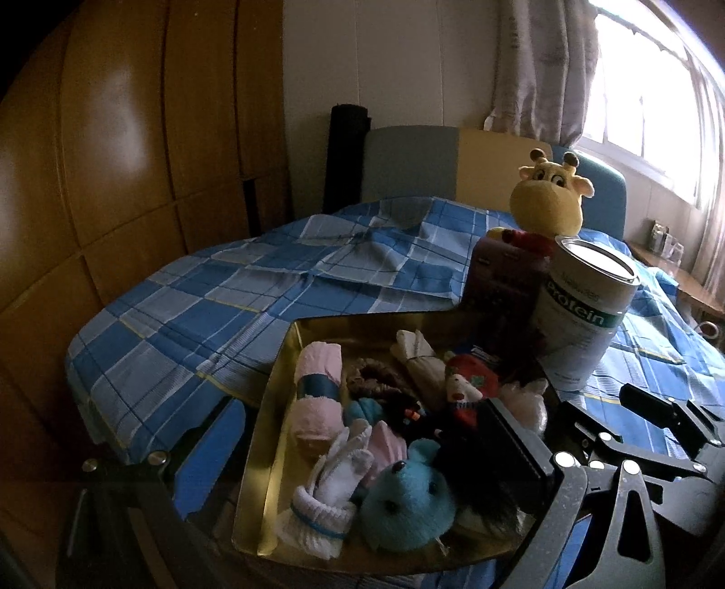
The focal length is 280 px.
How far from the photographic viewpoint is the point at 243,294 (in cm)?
51.1

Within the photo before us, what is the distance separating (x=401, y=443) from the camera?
0.219m

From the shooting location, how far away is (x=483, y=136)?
0.812 metres

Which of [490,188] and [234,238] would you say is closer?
[490,188]

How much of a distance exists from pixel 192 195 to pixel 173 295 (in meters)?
0.523

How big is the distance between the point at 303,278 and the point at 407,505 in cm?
45.3

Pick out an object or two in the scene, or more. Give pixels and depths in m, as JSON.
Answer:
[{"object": "yellow giraffe plush", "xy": [548, 204], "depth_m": 0.270}, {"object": "gold tray", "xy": [268, 435], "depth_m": 0.234}, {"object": "blue checked bed", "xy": [190, 326], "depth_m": 0.430}, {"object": "rolled pink towel", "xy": [317, 399], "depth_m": 0.254}]

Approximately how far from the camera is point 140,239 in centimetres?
65.2

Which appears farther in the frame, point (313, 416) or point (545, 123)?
point (545, 123)

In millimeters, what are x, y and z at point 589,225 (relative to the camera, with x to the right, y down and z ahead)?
(864, -340, 738)

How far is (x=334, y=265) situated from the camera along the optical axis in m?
0.585

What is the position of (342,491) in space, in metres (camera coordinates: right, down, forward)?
(-0.013, 0.130, 0.177)

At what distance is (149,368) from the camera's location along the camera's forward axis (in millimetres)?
340

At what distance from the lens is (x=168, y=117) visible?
0.587 m

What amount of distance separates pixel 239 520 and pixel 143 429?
21.1cm

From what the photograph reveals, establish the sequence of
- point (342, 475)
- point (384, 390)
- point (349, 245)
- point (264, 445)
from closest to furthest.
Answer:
point (342, 475) < point (264, 445) < point (384, 390) < point (349, 245)

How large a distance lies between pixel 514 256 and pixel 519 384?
177 mm

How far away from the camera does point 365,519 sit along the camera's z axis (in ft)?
0.518
